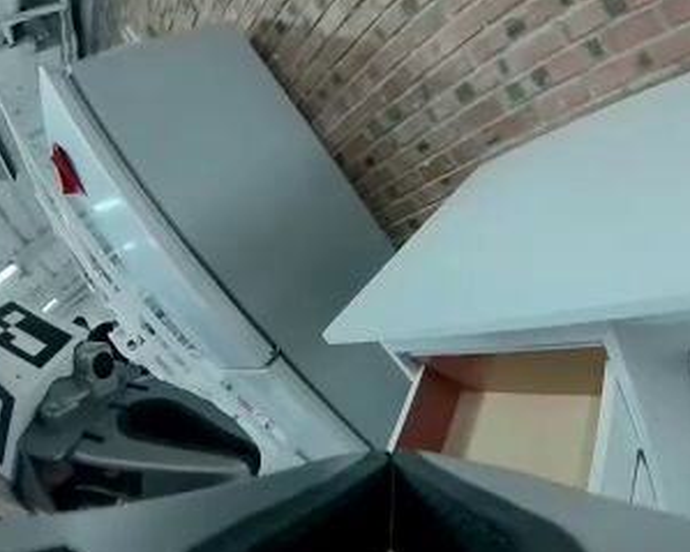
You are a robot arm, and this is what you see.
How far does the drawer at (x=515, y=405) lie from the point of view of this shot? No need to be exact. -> 0.46 metres or so.
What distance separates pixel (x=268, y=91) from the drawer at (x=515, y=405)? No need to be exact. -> It's about 0.97 metres.
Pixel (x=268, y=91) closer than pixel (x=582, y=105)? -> nope
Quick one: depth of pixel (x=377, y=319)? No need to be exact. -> Roughly 0.42 metres from the viewpoint.
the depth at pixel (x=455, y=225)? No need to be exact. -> Roughly 0.53 metres from the viewpoint.
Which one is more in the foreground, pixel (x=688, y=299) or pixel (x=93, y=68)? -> Pixel (x=688, y=299), it seems.
